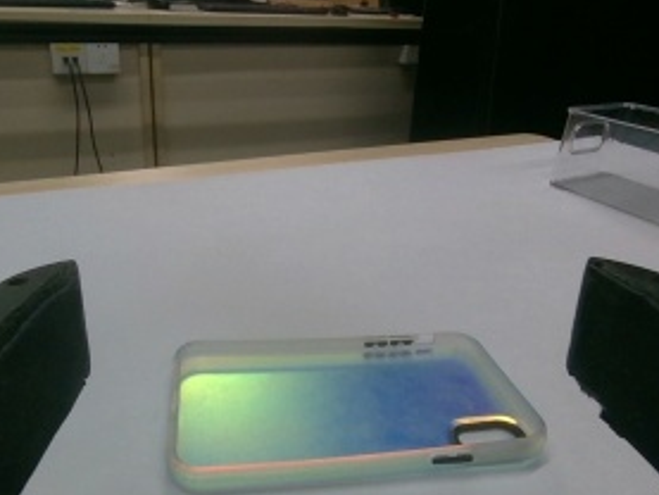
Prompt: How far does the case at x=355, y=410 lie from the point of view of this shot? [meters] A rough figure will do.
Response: 0.22

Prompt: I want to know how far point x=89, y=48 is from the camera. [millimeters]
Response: 1283

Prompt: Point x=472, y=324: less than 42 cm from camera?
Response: yes

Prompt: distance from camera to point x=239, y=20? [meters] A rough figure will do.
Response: 1.41

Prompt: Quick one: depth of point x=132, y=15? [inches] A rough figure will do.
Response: 51

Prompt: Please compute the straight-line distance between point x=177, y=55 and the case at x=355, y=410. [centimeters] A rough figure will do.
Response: 143

